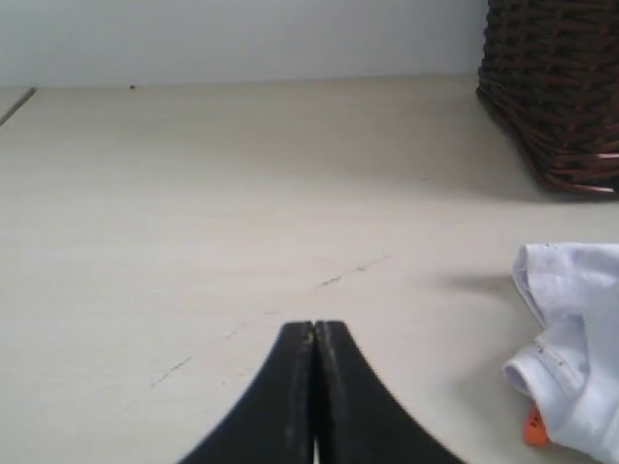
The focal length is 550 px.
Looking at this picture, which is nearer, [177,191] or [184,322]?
[184,322]

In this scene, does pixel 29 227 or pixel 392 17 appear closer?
pixel 29 227

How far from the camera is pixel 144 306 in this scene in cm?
35.8

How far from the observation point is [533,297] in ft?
1.095

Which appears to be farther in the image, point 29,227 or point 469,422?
point 29,227

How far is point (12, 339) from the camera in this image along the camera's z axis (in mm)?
340

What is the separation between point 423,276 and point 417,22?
38.5cm

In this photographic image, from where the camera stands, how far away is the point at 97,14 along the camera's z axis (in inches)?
25.00

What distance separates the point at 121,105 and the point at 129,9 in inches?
4.33

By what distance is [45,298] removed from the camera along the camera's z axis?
1.209 ft

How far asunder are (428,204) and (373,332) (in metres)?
0.152

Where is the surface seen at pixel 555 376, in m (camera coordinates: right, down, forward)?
(0.116, 0.068, 0.268)

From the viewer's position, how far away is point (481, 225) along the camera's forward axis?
0.415 m

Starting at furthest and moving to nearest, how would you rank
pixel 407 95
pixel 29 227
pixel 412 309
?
pixel 407 95
pixel 29 227
pixel 412 309

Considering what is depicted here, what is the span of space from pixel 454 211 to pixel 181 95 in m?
0.371

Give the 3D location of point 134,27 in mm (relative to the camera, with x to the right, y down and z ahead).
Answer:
(-203, -238, 644)

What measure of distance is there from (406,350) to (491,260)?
10.9 centimetres

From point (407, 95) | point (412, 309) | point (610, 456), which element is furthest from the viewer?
point (407, 95)

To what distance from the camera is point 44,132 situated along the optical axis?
1.903ft

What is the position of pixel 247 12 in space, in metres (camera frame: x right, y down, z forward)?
(-0.070, -0.251, 0.631)

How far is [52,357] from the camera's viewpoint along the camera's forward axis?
0.326m

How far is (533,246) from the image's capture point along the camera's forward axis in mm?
350

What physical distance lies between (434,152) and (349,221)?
136 mm
